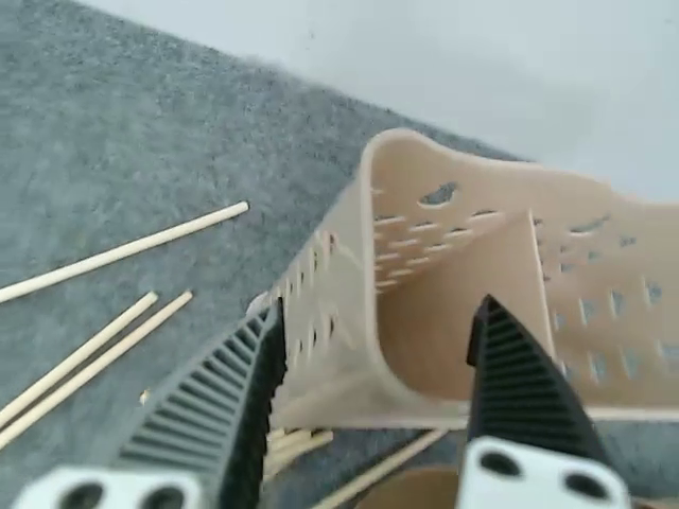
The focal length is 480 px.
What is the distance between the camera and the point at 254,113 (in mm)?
305

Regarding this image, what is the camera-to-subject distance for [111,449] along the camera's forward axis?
0.082 meters

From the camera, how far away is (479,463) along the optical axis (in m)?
0.076

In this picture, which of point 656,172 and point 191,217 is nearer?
point 191,217

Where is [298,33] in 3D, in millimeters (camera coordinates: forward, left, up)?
(318, 27, 149)

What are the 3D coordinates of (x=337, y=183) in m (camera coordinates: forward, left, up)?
(0.302, 0.001, 0.047)

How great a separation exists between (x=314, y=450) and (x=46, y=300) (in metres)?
0.151

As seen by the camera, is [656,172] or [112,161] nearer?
[112,161]

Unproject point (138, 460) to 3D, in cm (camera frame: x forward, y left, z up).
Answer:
(8.1, 3.4, -3.4)

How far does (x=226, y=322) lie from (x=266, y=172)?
0.096 m

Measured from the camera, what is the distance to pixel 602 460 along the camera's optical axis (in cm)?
7.7

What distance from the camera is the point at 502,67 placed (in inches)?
12.57

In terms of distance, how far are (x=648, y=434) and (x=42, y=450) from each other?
341mm

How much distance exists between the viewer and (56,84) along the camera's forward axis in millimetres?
261

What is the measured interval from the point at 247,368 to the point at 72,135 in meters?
0.216

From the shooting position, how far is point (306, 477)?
24.1 cm

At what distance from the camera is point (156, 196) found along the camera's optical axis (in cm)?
26.1

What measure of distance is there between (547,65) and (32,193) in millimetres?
311

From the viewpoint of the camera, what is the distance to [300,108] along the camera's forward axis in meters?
0.318

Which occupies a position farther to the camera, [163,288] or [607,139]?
[607,139]

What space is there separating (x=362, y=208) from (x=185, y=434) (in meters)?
0.078
